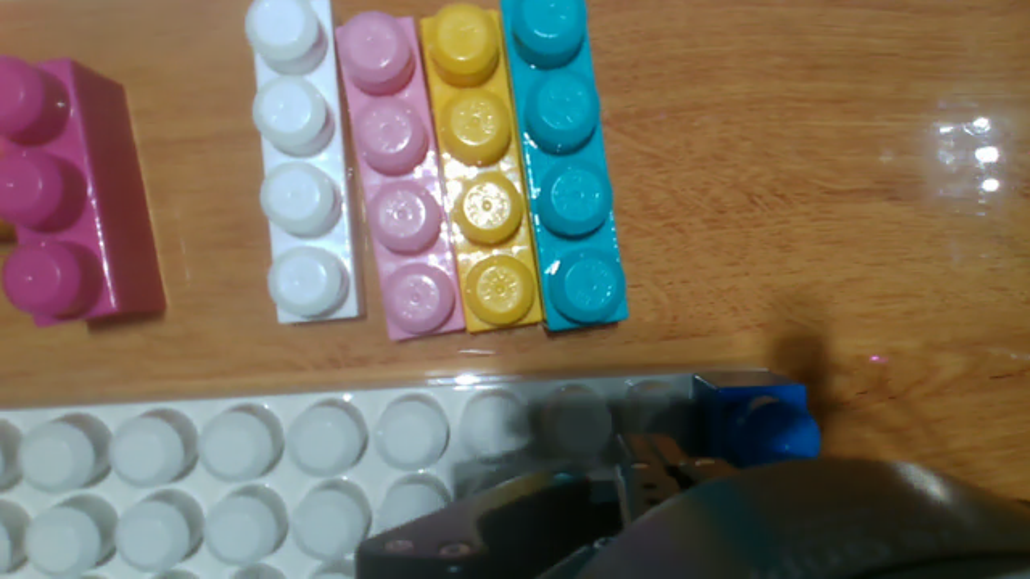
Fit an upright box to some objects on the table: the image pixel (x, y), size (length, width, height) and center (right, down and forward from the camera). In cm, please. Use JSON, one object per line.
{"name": "yellow toy brick", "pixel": [465, 57], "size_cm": [12.1, 3.1, 3.8], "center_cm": [-1.3, -4.6, 29.2]}
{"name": "magenta toy brick", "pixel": [390, 114], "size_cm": [12.1, 3.1, 3.7], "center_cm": [-4.5, -4.3, 29.1]}

